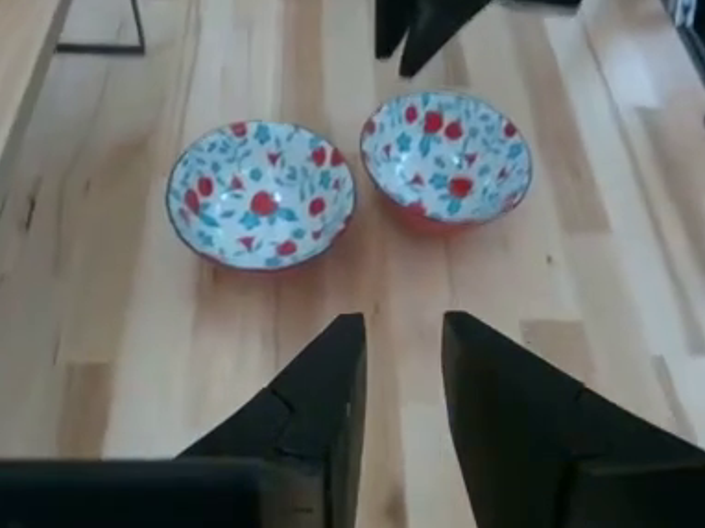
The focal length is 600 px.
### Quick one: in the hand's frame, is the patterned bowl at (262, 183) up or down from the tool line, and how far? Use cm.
It's 5.6 centimetres down.

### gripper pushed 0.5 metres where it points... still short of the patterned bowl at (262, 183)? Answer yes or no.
No

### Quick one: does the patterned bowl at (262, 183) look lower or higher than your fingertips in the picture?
In the picture, the patterned bowl at (262, 183) appears higher than the fingertips.

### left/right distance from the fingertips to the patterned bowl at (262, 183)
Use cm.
It comes to 7.8 centimetres left.

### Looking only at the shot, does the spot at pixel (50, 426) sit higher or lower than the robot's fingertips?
The spot at pixel (50, 426) is lower in the shot.

